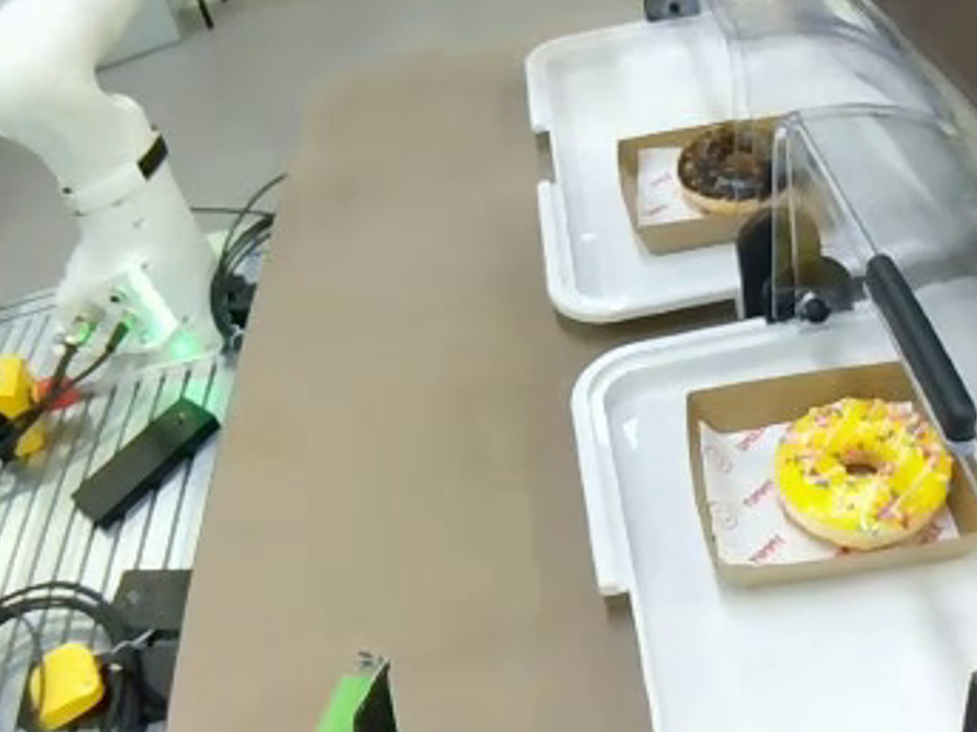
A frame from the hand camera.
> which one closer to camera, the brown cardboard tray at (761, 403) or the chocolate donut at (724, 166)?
brown cardboard tray
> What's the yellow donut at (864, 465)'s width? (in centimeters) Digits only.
9.3
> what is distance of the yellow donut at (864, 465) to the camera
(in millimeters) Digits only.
539
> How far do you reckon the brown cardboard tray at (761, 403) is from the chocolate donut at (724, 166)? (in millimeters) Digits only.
248
